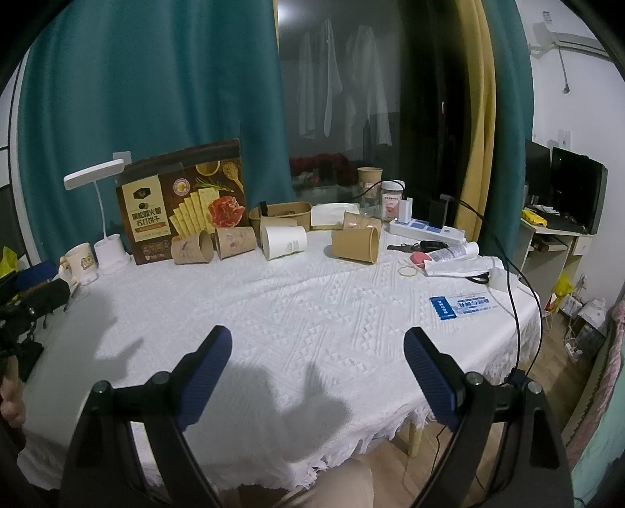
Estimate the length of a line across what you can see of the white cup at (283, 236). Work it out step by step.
Physical size ≈ 5.9 cm
Edges: (283, 226), (283, 255)
Apparent size = 255 − 226 = 29 px
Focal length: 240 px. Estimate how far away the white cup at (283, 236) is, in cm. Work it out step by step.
Depth = focal length × physical size / apparent size = 240 × 5.9 / 29 = 48.8 cm
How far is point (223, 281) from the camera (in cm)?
43.7
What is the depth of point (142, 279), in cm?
44.9
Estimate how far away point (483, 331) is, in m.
0.274
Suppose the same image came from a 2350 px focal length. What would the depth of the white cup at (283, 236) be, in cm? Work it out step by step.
Depth = focal length × physical size / apparent size = 2350 × 5.9 / 29 = 478.1 cm
